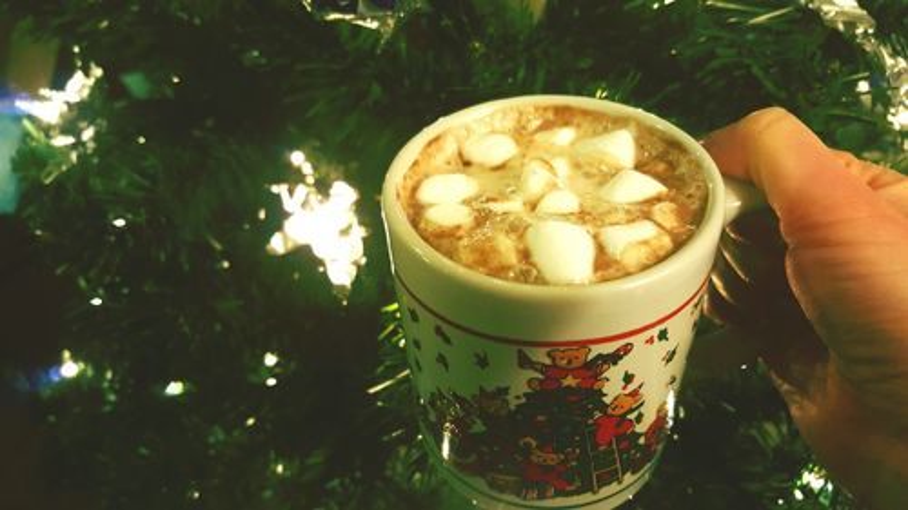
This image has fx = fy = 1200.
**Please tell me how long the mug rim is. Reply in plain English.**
The overall length of the mug rim works out to 8.1 cm.

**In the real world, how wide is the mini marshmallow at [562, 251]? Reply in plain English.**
The width of the mini marshmallow at [562, 251] is 1.4 cm.

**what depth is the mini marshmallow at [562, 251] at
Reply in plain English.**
The mini marshmallow at [562, 251] appears at a camera distance of 27.9 cm.

